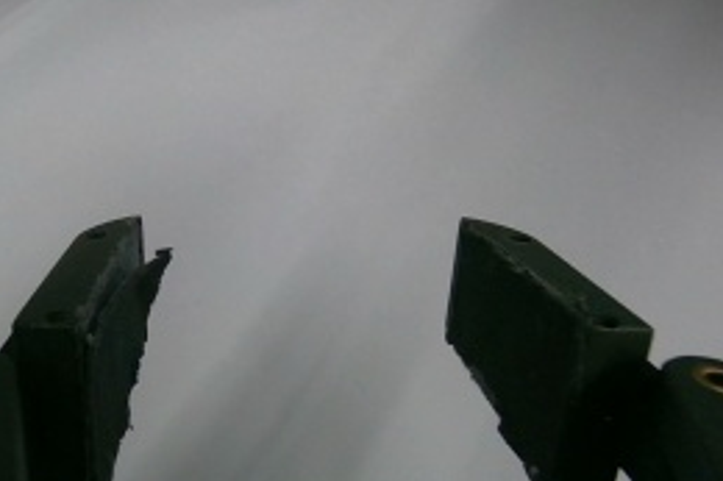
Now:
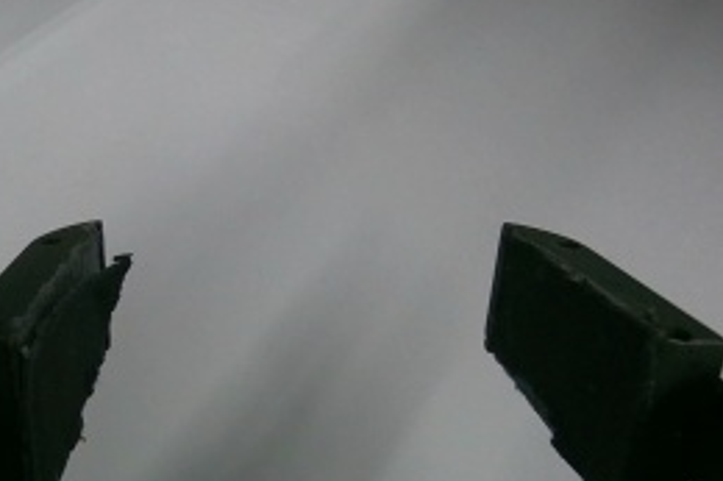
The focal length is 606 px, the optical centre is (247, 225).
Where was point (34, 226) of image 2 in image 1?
out of view
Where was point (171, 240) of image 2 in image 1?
hidden
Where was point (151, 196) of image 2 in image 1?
[83, 225]
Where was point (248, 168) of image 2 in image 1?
[187, 190]
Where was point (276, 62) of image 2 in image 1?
[216, 74]
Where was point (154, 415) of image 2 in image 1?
hidden
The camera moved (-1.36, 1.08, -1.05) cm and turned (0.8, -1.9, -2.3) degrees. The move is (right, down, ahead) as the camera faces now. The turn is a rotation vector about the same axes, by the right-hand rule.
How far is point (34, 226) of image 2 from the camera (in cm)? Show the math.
Same point in image 1: out of view, so can't triangulate
Depth ≈ 19.5 cm
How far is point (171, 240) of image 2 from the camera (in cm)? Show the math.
Same point in image 1: hidden, so can't triangulate
Depth ≈ 19.6 cm
